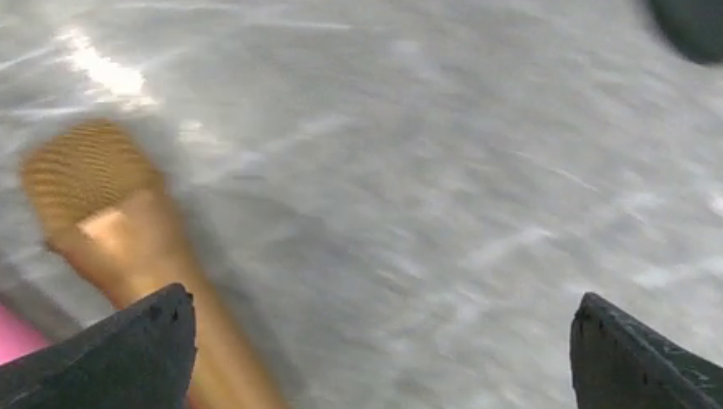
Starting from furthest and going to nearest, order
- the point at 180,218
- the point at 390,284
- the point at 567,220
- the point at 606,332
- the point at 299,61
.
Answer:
the point at 567,220 → the point at 390,284 → the point at 299,61 → the point at 180,218 → the point at 606,332

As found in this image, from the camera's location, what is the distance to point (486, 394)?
35.3 cm

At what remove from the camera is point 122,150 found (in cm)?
26.1

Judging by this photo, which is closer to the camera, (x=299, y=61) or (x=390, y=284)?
(x=299, y=61)

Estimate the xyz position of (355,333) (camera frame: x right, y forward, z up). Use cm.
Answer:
(-0.2, 33.1, -6.0)

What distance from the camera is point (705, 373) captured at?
95 millimetres

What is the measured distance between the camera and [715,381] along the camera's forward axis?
0.303 feet

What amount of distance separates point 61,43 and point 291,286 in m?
0.14

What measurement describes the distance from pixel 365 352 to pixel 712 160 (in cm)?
21.8

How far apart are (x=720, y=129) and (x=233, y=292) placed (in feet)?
0.90

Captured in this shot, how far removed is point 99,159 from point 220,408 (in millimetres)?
107

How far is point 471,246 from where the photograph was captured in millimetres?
344

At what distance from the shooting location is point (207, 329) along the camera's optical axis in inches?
11.03

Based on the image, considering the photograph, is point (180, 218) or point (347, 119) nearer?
point (180, 218)

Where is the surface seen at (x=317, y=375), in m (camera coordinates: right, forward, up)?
(-0.020, 0.327, -0.078)

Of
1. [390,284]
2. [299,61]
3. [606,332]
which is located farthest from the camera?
[390,284]

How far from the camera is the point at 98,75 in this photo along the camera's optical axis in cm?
29.2

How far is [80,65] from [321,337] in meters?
0.15

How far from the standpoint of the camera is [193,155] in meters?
0.30

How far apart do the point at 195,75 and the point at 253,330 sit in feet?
0.37

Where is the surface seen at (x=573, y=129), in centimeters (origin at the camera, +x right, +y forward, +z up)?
(10.7, 35.4, 3.8)

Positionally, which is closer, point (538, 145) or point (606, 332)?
point (606, 332)

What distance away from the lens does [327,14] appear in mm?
315
